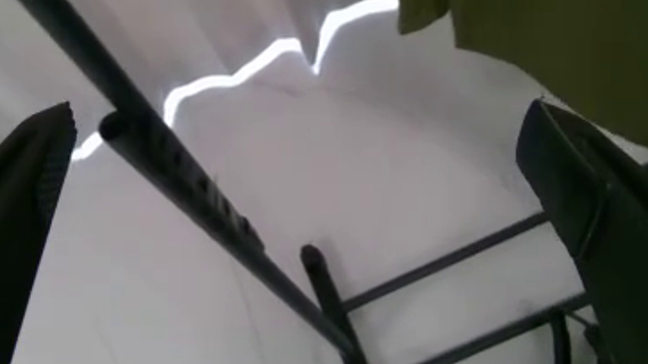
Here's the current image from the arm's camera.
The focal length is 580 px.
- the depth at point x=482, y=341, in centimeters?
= 99.3
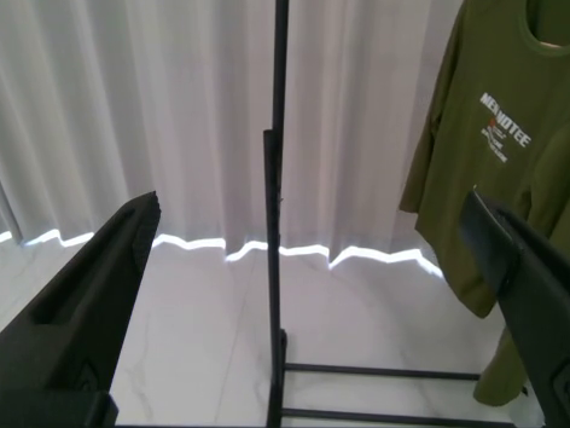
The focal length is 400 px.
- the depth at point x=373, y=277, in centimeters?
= 150.9
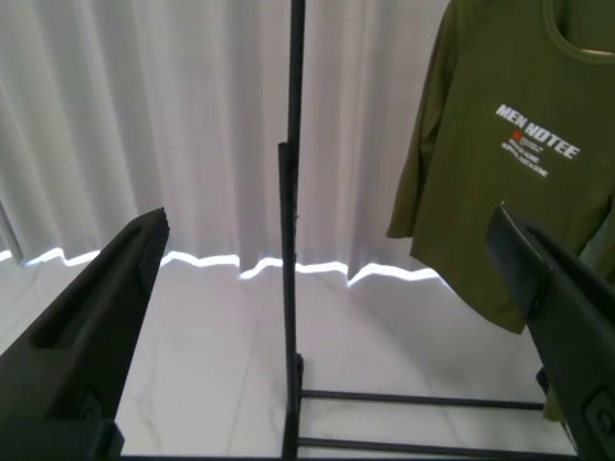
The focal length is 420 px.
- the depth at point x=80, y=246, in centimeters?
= 162.8
